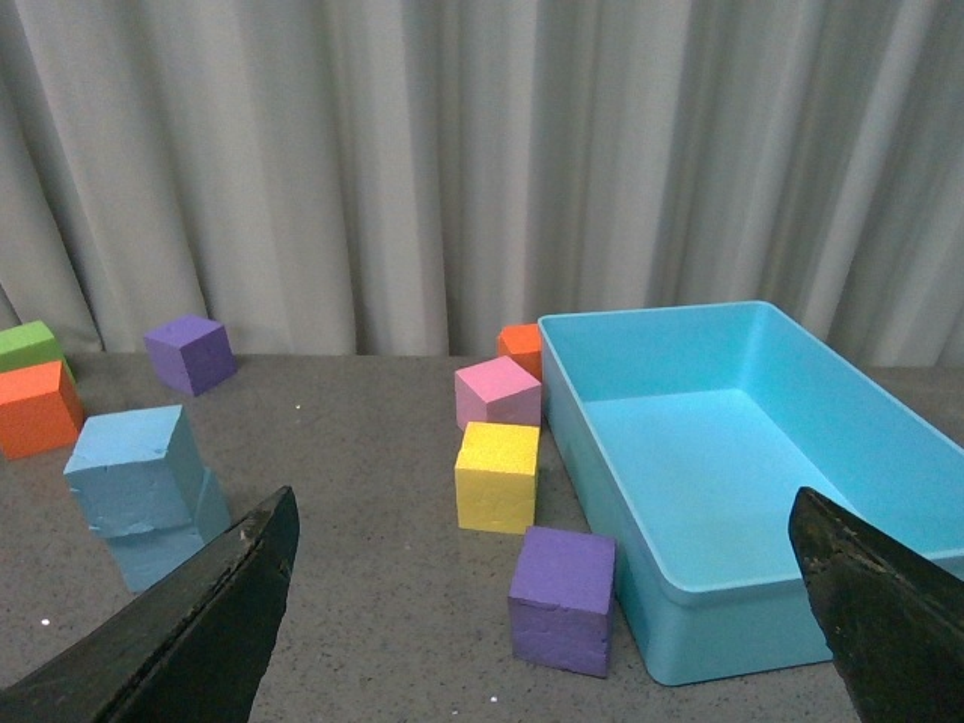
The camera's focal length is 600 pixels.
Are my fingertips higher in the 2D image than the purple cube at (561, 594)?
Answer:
yes
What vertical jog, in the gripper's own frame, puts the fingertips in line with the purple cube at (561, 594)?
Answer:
down by 8.5 inches
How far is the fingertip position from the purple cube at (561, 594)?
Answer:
about 10.6 inches
